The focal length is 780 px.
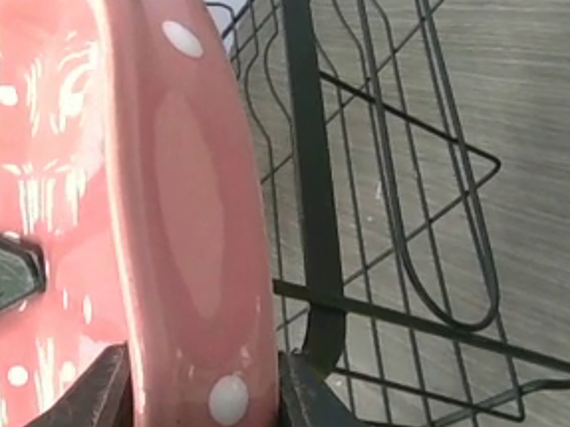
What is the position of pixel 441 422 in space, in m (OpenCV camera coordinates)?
(0.075, 0.100, 0.373)

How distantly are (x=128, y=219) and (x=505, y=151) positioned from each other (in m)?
0.338

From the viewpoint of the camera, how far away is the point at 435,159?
44.6 cm

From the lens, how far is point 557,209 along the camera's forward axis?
14.87 inches

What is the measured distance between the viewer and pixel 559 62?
1.303ft

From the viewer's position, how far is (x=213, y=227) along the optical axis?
106 millimetres

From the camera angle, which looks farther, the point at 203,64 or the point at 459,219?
the point at 459,219

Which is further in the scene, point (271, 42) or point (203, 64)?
point (271, 42)

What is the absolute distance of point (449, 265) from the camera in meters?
0.418

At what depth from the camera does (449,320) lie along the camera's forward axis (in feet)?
1.322

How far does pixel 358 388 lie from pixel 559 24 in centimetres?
21.9

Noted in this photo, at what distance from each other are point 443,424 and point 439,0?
0.803 ft

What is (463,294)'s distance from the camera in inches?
15.99

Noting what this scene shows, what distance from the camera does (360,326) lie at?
1.497 feet

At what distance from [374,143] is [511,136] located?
0.323 feet

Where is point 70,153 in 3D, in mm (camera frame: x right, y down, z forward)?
(-61, -17, 220)

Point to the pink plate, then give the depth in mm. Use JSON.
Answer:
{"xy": [163, 257], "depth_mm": 101}
